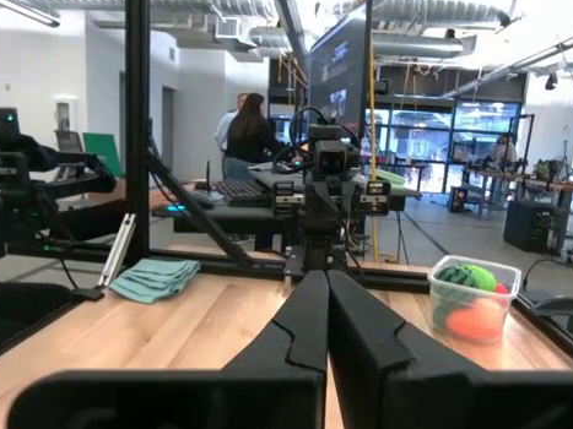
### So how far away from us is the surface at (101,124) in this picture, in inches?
201.0 inches

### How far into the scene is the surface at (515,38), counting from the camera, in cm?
443.5 centimetres

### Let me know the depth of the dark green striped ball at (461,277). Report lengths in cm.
59.1 centimetres

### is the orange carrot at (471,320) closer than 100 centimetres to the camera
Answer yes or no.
Yes

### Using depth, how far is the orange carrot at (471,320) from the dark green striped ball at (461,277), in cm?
6.5 centimetres

